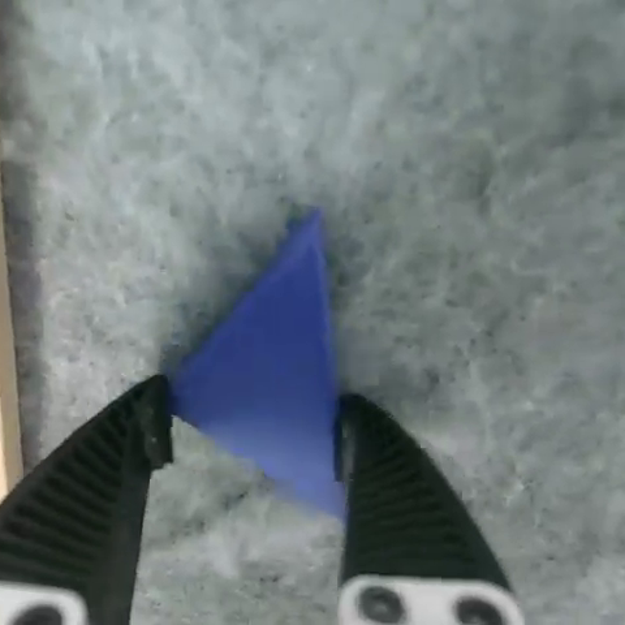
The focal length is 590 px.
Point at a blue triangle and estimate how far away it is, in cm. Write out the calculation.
Pixel: (257, 389)
Endpoints: (173, 378), (332, 363)
Span in pixels = √((332 − 173)² + (378 − 363)²) = 160 px
True span ≈ 3.1 cm
Distance from the camera = focal length × true span / span in pixels = 590 × 3.1 / 160 = 11.4 cm
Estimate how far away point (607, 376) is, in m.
0.115
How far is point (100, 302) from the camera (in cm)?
11.3
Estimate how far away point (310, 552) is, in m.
0.140
